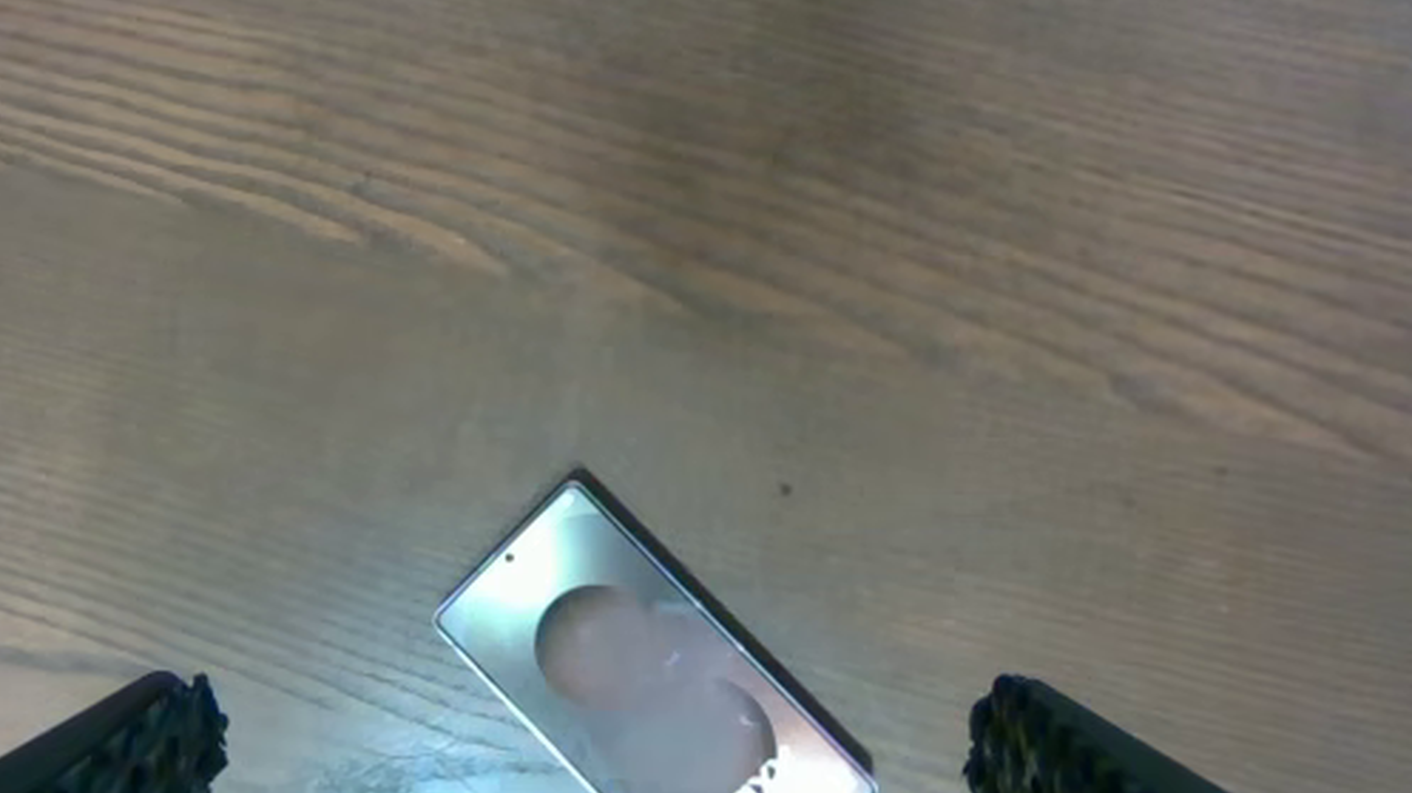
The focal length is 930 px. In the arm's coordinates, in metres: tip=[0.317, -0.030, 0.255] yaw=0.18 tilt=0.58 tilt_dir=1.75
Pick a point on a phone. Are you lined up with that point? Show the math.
Phone: at (580, 621)
Spot straight below the gripper: (596, 580)
Offset right in the image ≈ -0.006 m
Offset up in the image ≈ -0.015 m
Image right, in the arm's axes = (cos(yaw), sin(yaw)) = (cos(0.18), sin(0.18)) = (0.984, 0.179)
Image up, in the arm's axes = (-sin(yaw), cos(yaw)) = (-0.179, 0.984)
Move = offset right × image right + offset up × image up = -0.006 × (0.984, 0.179) + (-0.015) × (-0.179, 0.984) = (-0.003, -0.016) m
Goal = tip + move = (0.317, -0.030) + (-0.003, -0.016) = (0.314, -0.046) m
Length of the move = √((-0.003)² + (-0.016)²) = 0.016 m
Lined up (within 0.02 m)? 0.016 < 0.02, so yes
